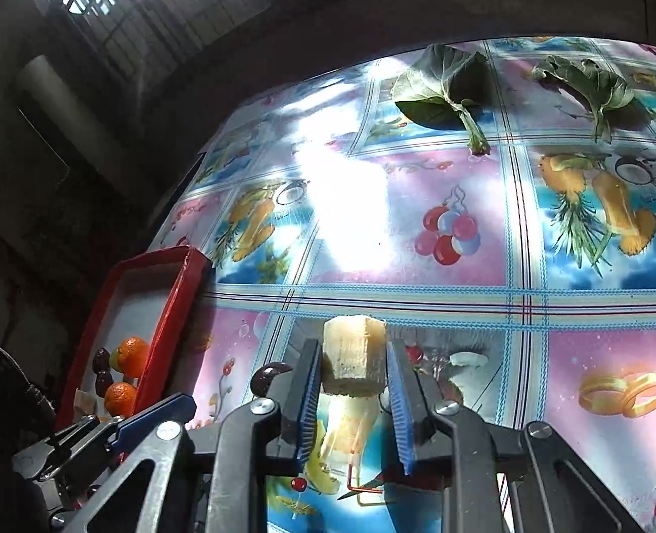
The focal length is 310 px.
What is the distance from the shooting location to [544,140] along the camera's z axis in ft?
0.59

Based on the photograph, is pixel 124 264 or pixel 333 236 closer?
pixel 333 236

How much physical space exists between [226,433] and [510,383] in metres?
0.12

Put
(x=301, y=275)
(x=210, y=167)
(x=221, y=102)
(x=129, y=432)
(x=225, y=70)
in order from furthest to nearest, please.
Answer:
(x=221, y=102)
(x=225, y=70)
(x=210, y=167)
(x=301, y=275)
(x=129, y=432)

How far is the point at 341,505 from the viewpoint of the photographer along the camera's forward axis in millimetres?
117

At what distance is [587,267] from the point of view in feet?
0.40

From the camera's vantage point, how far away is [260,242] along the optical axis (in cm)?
25.9

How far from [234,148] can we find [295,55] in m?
0.92

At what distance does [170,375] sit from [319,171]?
0.731 feet

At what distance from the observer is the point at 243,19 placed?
3.582 ft

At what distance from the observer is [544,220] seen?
14.8 centimetres

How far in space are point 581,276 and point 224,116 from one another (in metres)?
1.60

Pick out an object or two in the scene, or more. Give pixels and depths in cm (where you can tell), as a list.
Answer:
- plum (267,376)
- pale cut fruit chunk (354,360): 11.6 cm

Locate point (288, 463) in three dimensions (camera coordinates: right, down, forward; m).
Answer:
(-0.011, 0.049, 0.066)

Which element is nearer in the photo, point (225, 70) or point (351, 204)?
point (351, 204)

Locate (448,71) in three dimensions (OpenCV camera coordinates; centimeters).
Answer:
(12.4, -20.9, 26.6)

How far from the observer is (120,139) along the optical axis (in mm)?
1493

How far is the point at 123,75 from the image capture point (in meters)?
1.40
